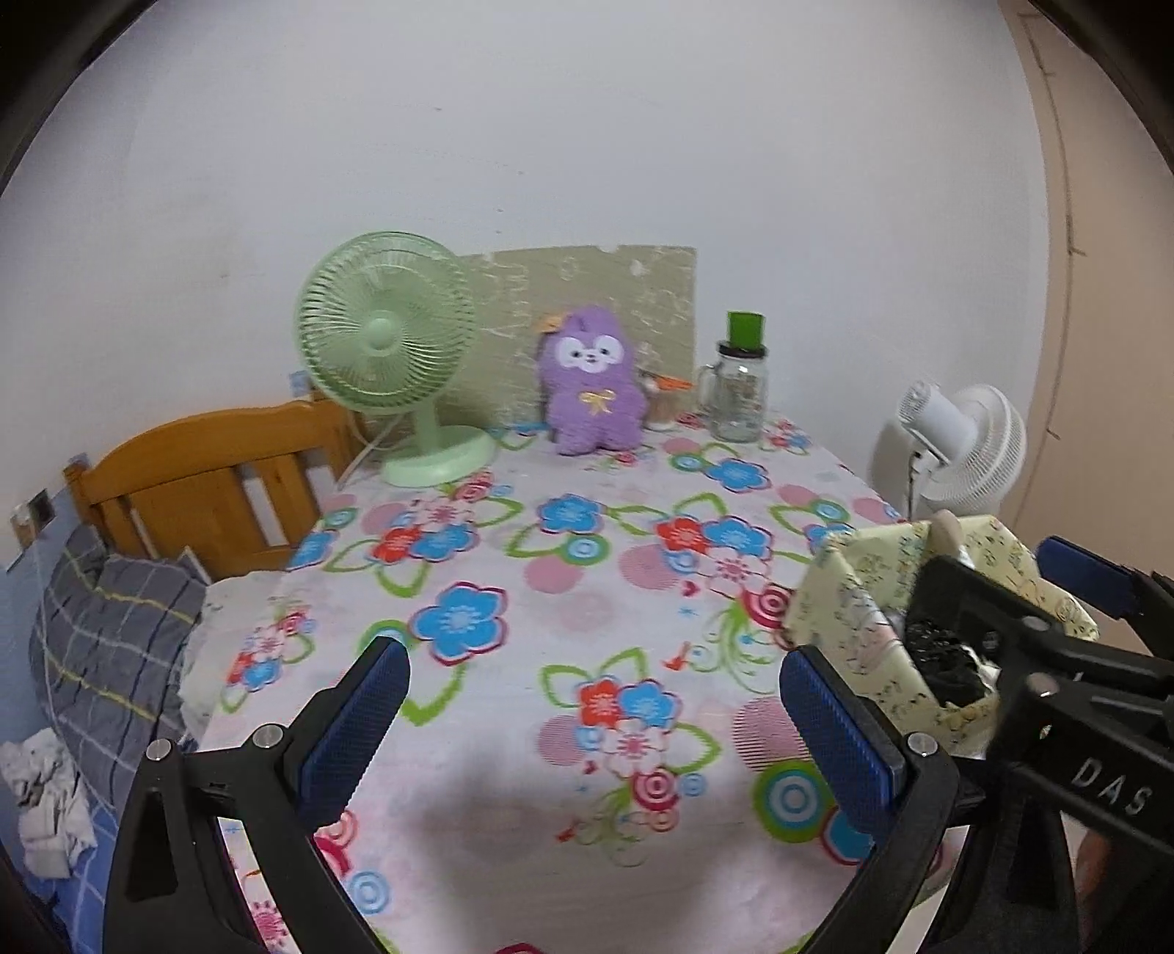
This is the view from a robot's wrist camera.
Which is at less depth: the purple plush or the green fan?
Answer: green fan
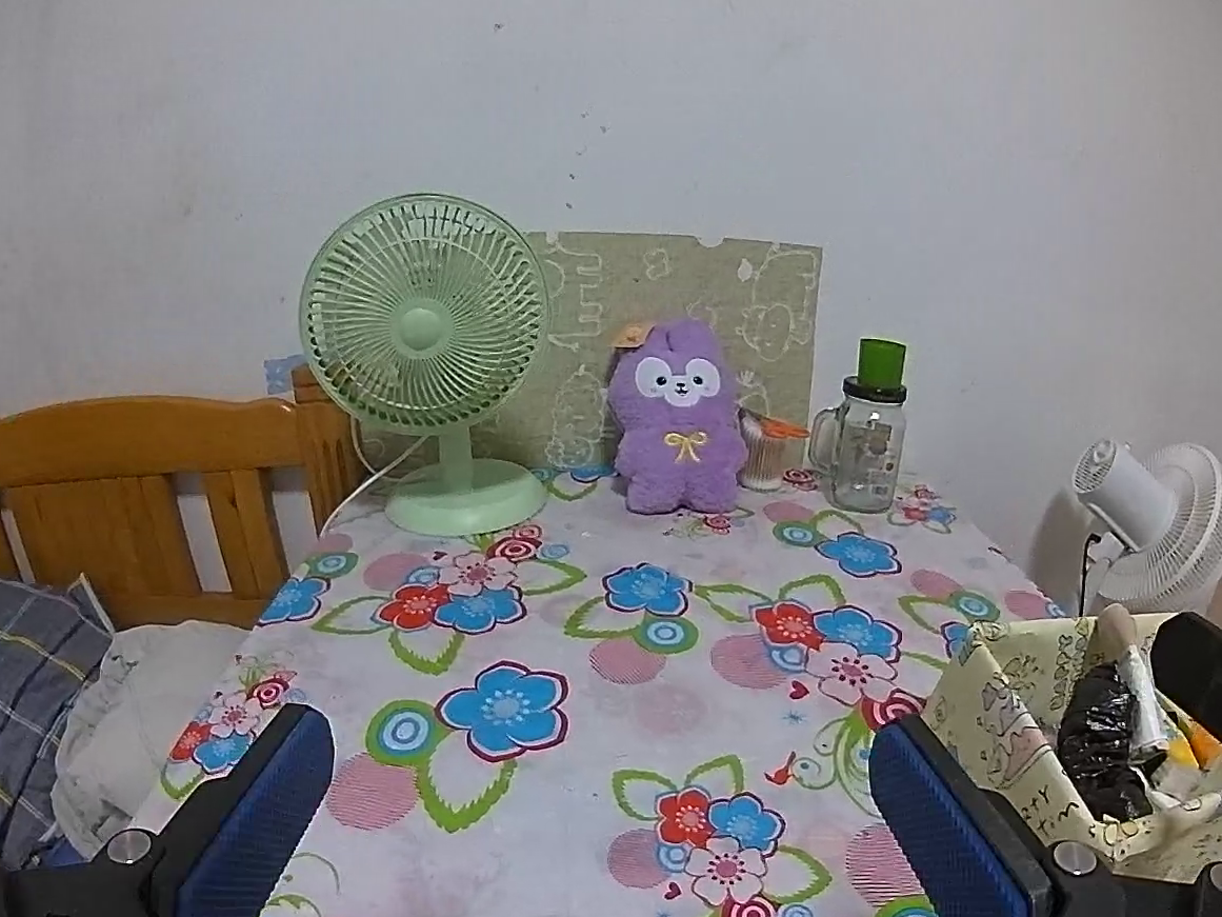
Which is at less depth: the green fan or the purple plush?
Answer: green fan
